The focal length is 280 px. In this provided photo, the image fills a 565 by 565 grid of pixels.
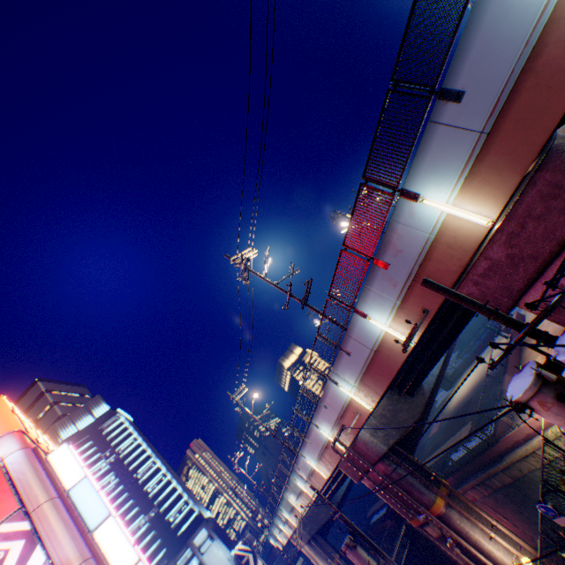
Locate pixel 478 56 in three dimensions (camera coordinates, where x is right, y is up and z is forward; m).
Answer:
(4.32, 5.00, 6.24)

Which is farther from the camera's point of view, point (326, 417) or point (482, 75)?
point (326, 417)

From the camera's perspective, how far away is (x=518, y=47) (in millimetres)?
5820

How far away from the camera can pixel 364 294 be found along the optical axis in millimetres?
11023

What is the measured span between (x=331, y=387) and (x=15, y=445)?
22.8 meters

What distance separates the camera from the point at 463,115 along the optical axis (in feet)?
22.4

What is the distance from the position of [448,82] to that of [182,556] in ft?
256

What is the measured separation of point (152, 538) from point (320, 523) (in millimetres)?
47558

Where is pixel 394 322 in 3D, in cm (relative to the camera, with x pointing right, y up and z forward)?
(426, -153, 1078)

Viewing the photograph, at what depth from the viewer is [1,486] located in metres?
17.4

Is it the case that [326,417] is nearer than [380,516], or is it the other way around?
[326,417]

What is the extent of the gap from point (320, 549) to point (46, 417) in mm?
85226

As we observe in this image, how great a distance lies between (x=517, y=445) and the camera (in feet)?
63.1

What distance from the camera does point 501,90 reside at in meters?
6.26

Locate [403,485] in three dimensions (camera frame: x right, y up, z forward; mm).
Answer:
(5915, -9916, 13766)

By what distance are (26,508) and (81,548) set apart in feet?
13.9

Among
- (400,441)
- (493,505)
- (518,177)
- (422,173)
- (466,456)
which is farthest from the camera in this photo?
(466,456)

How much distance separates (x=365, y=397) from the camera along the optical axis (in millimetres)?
13773

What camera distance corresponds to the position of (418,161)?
786 centimetres

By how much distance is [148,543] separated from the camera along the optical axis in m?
55.1

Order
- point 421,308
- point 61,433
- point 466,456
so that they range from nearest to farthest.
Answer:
point 421,308 < point 466,456 < point 61,433

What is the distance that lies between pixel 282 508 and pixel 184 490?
4444 cm

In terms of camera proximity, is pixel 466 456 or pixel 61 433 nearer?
pixel 466 456
